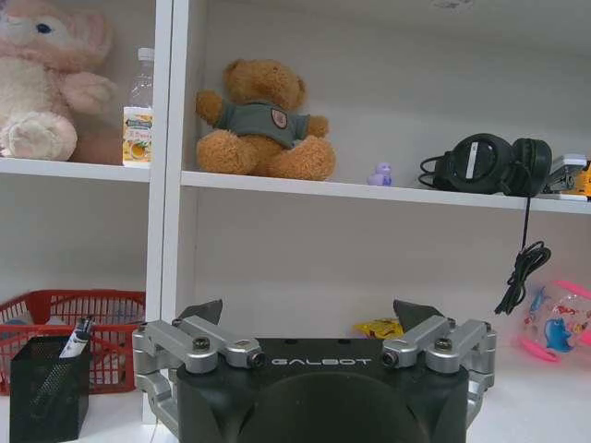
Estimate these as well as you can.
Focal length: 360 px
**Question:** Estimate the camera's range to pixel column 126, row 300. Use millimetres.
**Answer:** approximately 687mm

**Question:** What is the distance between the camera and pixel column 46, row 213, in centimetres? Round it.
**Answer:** approximately 66cm

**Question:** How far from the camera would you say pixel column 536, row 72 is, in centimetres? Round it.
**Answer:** approximately 78cm

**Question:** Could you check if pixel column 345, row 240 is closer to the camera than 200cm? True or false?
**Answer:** true

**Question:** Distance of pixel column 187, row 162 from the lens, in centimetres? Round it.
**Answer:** approximately 51cm

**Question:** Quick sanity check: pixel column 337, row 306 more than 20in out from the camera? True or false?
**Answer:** true

